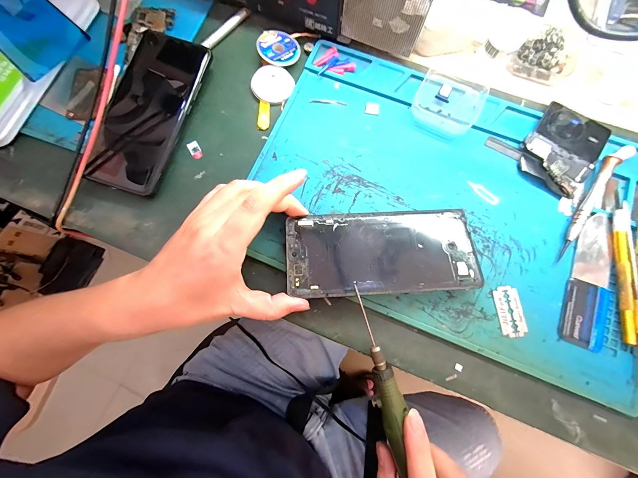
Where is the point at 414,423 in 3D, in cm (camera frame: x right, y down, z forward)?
(6.9, 13.3, 19.4)

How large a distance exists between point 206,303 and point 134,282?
6.1 cm

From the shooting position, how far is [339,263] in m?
0.228

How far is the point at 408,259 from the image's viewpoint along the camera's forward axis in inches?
9.04

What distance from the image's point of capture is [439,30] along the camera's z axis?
0.300 m

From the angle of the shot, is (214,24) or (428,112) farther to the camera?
(214,24)

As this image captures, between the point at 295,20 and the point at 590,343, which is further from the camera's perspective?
the point at 295,20

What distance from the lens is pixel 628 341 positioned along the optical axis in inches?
8.69

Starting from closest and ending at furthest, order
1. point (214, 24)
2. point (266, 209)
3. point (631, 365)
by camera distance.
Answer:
point (266, 209), point (631, 365), point (214, 24)

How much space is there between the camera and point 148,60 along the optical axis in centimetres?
40.6

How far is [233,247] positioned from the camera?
0.608 ft

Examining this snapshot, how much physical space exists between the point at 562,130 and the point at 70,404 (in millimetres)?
1429

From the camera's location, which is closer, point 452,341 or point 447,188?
point 452,341

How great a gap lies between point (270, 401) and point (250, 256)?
275 millimetres

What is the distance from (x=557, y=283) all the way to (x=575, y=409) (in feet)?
0.330

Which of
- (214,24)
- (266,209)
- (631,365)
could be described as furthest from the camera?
(214,24)

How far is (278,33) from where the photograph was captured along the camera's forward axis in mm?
291

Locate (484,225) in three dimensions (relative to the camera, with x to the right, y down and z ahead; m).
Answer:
(0.155, -0.013, 0.252)

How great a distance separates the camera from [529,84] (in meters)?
0.291

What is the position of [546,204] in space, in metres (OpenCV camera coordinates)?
(0.218, -0.033, 0.257)

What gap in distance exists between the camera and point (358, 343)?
23.3 cm

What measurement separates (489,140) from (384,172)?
113mm

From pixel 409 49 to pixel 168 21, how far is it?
266mm
